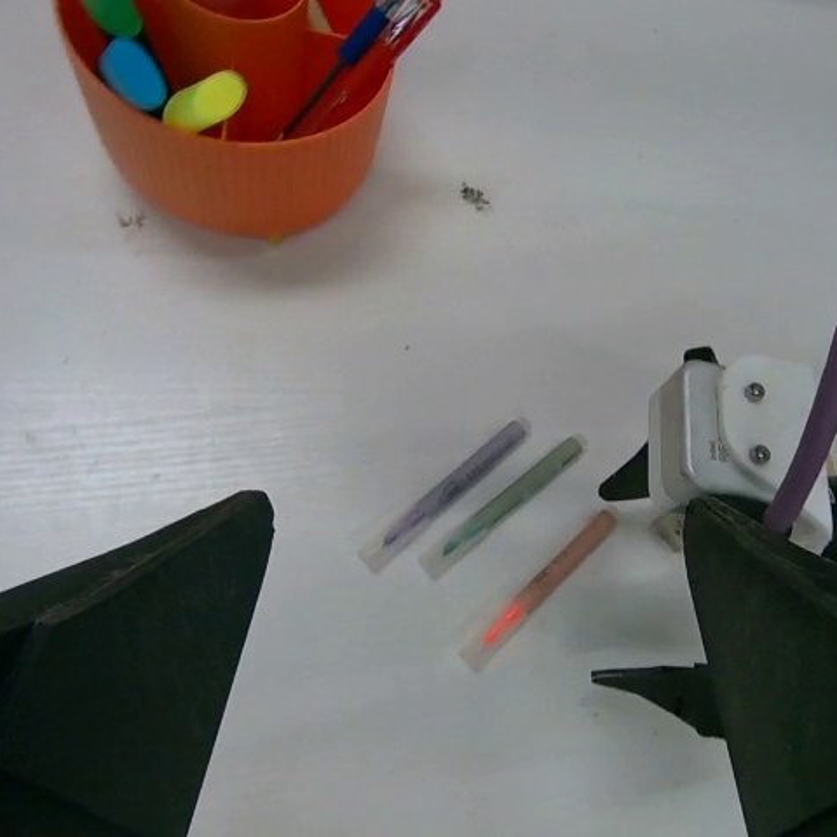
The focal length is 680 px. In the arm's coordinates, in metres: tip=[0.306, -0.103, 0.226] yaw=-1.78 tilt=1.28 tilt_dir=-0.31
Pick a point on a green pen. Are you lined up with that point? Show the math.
Green pen: at (558, 461)
Spot straight below the gripper: (356, 614)
Gap right in the picture ~ 0.106 m
Gap up in the picture ~ 0.088 m
Picture right, in the arm's axes = (cos(yaw), sin(yaw)) = (cos(-1.78), sin(-1.78)) = (-0.208, -0.978)
Picture up, in the arm's axes = (-sin(yaw), cos(yaw)) = (0.978, -0.208)
Move = gap right * picture right + gap up * picture up = 0.106 * (-0.208, -0.978) + 0.088 * (0.978, -0.208) = (0.064, -0.122) m
Target = tip + move = (0.306, -0.103) + (0.064, -0.122) = (0.370, -0.225) m
Distance to move = sqrt(0.064**2 + (-0.122)**2) = 0.138 m
Lined up (within 0.02 m)? 0.138 >= 0.02, so no
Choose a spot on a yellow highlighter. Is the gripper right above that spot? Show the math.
Yellow highlighter: at (213, 100)
Spot straight below the gripper: (356, 614)
Gap right in the picture ~ -0.086 m
Gap up in the picture ~ 0.185 m
Picture right, in the arm's axes = (cos(yaw), sin(yaw)) = (cos(-1.78), sin(-1.78)) = (-0.208, -0.978)
Picture up, in the arm's axes = (-sin(yaw), cos(yaw)) = (0.978, -0.208)
Move = gap right * picture right + gap up * picture up = -0.086 * (-0.208, -0.978) + 0.185 * (0.978, -0.208) = (0.199, 0.046) m
Target = tip + move = (0.306, -0.103) + (0.199, 0.046) = (0.505, -0.057) m
Distance to move = sqrt(0.199**2 + 0.046**2) = 0.204 m
Lined up (within 0.02 m)? 0.204 >= 0.02, so no
